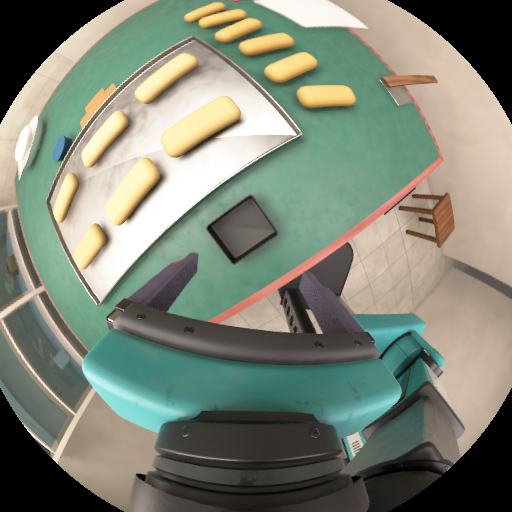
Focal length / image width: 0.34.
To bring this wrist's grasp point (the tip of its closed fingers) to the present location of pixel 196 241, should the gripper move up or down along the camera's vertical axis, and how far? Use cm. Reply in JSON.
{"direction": "up", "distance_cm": 5.9}

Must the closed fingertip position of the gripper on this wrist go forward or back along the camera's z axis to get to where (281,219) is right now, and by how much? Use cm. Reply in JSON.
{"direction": "forward", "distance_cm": 24.2}

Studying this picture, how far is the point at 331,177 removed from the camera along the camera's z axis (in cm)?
41.6

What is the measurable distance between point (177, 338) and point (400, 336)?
0.59m

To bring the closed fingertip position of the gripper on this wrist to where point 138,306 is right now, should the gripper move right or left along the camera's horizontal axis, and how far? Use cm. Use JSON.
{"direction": "left", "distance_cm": 5.1}

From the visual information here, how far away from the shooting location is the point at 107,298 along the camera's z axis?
51.3 cm

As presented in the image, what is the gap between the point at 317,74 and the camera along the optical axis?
0.31 metres

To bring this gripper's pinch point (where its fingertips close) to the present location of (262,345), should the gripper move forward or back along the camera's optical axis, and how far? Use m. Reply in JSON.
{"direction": "back", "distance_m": 0.142}

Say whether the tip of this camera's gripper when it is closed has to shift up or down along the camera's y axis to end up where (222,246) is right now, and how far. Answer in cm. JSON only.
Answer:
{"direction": "up", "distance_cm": 4.3}

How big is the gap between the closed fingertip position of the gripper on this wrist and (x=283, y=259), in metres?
0.29

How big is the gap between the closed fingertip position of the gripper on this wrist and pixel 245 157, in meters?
0.33

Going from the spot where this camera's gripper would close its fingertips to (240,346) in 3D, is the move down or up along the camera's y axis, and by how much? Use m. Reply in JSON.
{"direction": "down", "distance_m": 0.018}

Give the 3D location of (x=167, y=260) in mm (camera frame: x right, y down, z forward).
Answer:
(-265, 13, 474)

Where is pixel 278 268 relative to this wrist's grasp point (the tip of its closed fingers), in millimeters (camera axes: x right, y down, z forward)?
(71, 17, 280)

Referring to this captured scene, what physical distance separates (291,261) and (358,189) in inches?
11.77

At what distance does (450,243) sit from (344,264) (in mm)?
1837

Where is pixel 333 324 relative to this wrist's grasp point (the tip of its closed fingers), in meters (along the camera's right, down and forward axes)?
(0.067, 0.034, -0.090)

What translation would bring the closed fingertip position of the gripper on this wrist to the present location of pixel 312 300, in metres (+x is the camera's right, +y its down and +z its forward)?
(0.064, 0.026, -0.043)

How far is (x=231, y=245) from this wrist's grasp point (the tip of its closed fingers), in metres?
0.27

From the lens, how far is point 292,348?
0.216 ft
